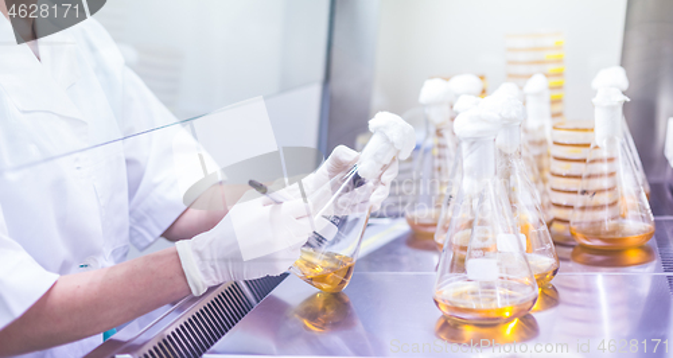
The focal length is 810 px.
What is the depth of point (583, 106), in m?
1.315
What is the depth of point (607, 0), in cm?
127.8
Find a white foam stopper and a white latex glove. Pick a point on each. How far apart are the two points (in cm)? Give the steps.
White foam stopper: at (385, 143), depth ≈ 81.6 cm
White latex glove: at (246, 242), depth ≈ 83.9 cm
Difference across the image ≈ 17.6 cm
Depth difference = 83.9 - 81.6 = 2.3 cm
Straight-line distance = √(difference across the image² + depth difference²) = √(17.6² + 2.3²) = 17.7 cm
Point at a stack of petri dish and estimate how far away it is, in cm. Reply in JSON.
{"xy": [567, 172], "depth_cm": 104.3}
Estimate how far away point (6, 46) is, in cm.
79.2
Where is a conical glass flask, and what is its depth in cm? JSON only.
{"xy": [482, 238], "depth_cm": 79.0}
